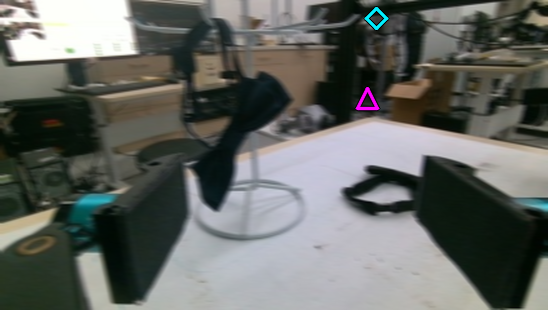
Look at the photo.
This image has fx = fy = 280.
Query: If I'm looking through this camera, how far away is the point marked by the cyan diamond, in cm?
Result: approx. 322 centimeters
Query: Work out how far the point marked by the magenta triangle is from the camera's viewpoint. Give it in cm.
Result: approx. 362 centimeters
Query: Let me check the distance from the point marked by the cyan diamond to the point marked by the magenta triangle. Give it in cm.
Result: approx. 94 centimeters
